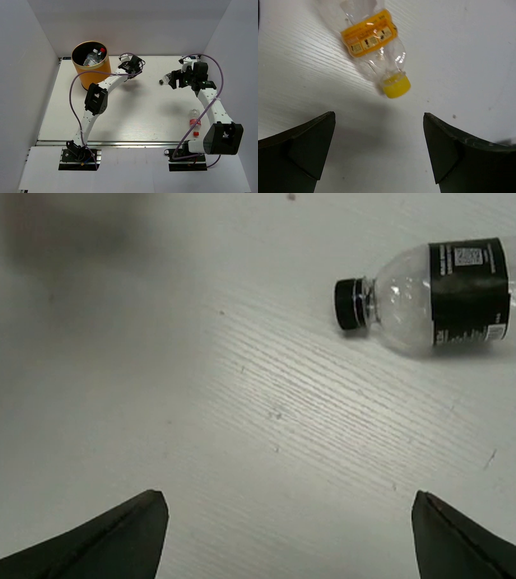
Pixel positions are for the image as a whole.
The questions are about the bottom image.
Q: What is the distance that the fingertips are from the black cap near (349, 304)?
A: Around 0.199 metres, I'd say.
